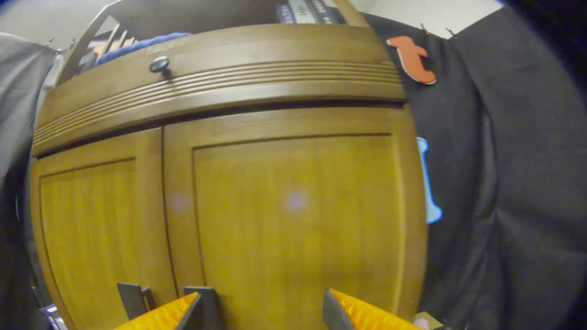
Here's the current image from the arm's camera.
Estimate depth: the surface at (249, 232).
7.6 inches

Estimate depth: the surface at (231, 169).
8.0 inches

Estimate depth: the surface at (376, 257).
7.6 inches

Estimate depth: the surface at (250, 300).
7.1 inches

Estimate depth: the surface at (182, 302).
4.4 inches

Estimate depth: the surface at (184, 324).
3.3 inches

